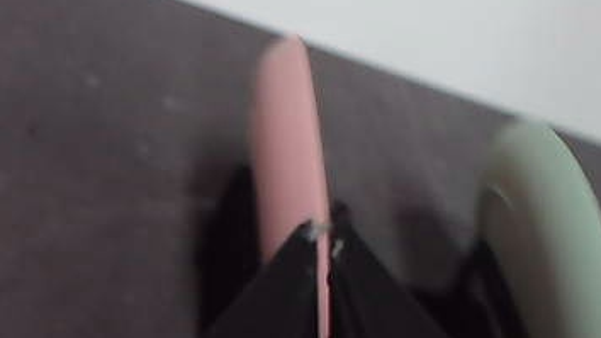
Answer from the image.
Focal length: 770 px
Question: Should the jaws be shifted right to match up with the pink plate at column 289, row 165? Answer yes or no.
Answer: No.

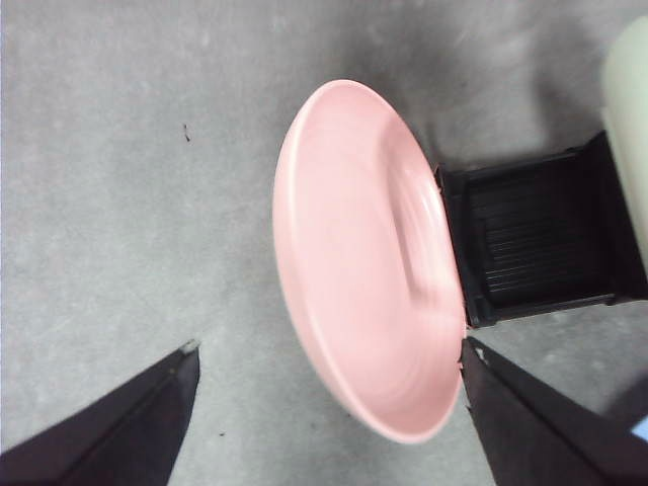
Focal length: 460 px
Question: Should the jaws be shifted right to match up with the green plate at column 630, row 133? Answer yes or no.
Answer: Yes.

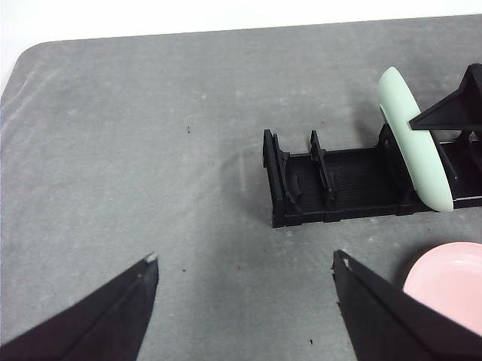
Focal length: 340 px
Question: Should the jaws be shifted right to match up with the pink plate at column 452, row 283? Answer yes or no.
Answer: Yes.

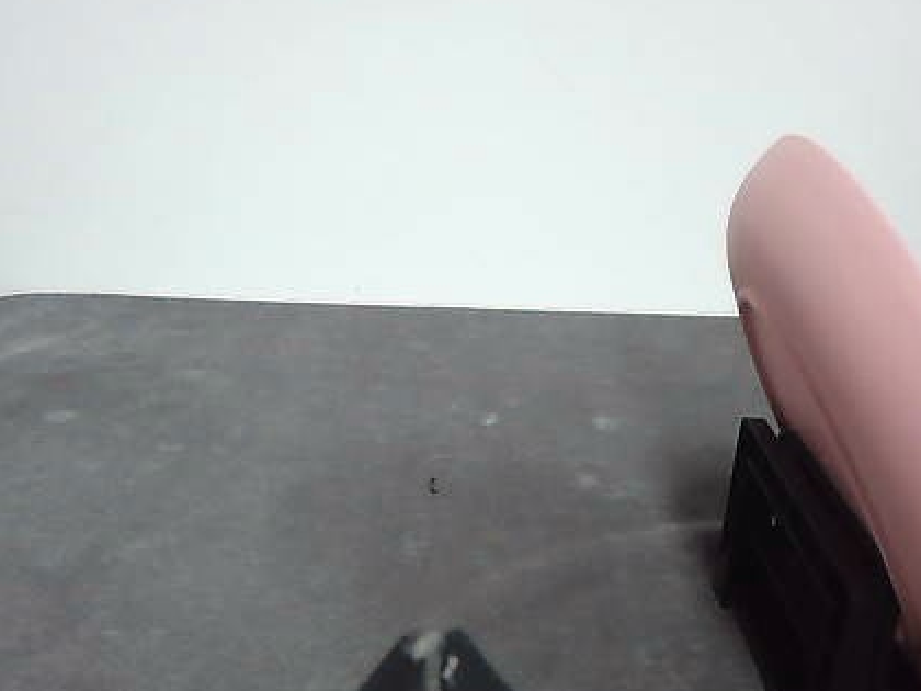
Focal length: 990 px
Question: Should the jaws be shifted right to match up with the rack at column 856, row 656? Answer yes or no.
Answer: Yes.

